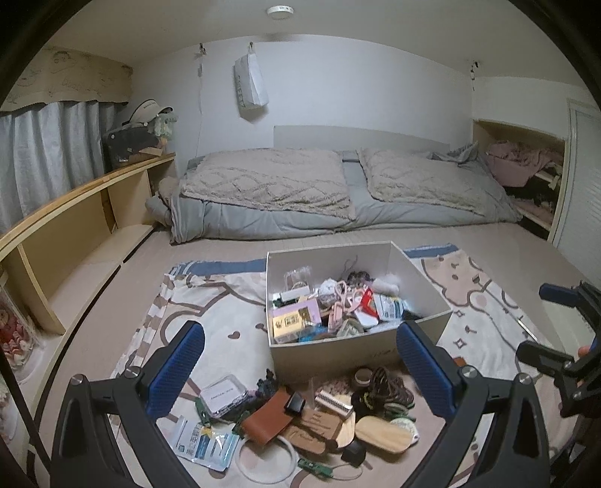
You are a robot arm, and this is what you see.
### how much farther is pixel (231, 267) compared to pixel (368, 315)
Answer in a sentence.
Pixel (231, 267) is farther from the camera than pixel (368, 315) by 0.213 m.

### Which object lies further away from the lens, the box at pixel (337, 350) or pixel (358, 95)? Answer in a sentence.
Checking the box at pixel (337, 350) against pixel (358, 95), the farther from the camera turns out to be pixel (358, 95).

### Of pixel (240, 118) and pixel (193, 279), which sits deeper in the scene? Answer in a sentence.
Seen from the camera, of pixel (240, 118) and pixel (193, 279) the further one is pixel (240, 118).

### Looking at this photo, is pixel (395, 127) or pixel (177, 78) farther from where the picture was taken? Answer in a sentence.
For pixel (395, 127) versus pixel (177, 78), the deeper object is pixel (395, 127).

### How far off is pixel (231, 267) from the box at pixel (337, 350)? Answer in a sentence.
Taking depth into account, the box at pixel (337, 350) and pixel (231, 267) are 0.424 m apart.

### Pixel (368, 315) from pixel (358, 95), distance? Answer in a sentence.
The direct distance between pixel (368, 315) and pixel (358, 95) works out to 1.172 m.

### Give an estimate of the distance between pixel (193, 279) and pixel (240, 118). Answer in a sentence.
Pixel (193, 279) and pixel (240, 118) sit about 0.909 m from each other.

